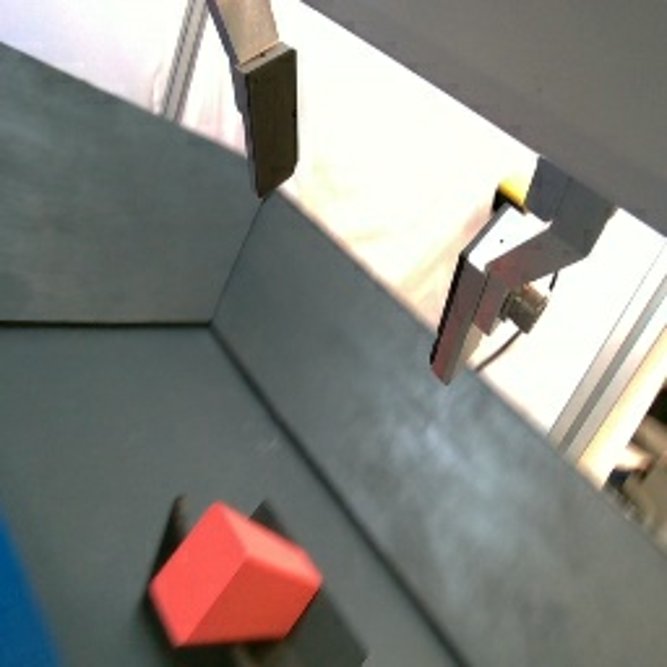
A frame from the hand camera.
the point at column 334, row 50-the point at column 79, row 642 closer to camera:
The point at column 79, row 642.
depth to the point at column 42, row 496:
29.1 cm.
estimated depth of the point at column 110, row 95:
47.6 cm.
